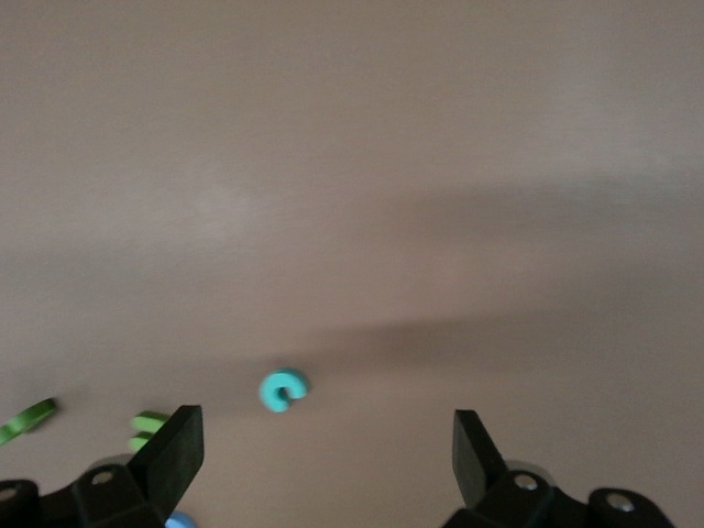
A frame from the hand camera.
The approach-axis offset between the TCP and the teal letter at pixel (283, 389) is 9.8 cm.
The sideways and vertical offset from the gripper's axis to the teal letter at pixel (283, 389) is 3.5 cm left and 2.2 cm down.
